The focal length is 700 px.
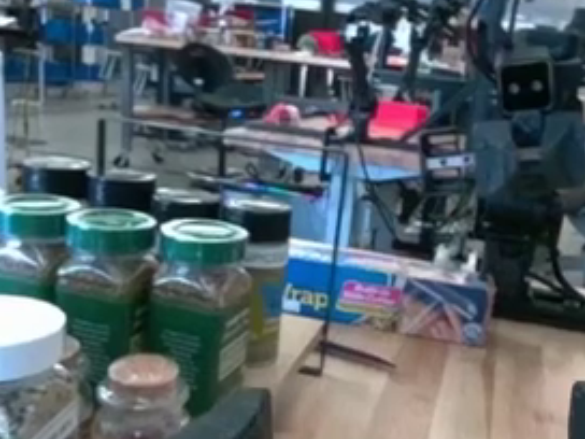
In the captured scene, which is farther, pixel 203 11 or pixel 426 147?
pixel 203 11

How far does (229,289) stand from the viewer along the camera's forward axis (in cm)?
35.8

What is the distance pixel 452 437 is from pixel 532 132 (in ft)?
0.843

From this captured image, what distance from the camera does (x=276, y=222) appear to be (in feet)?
1.453

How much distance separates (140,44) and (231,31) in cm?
59.7

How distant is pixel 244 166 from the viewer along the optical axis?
3.226m

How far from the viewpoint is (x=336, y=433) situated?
46.9 centimetres

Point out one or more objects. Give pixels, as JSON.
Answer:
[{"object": "jars", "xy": [76, 308]}]

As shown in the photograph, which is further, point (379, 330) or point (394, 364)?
point (379, 330)

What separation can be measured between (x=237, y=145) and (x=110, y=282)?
2426mm

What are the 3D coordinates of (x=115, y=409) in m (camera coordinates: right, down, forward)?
(-0.075, 0.081, 0.297)

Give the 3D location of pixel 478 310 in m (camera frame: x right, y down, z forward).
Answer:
(0.178, 0.087, 0.649)

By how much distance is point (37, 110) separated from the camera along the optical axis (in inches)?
191.45

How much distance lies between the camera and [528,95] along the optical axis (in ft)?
1.924

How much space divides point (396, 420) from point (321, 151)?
2.151 m

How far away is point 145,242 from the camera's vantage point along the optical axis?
14.28 inches

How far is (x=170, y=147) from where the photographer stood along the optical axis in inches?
198.92

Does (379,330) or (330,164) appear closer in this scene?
(379,330)
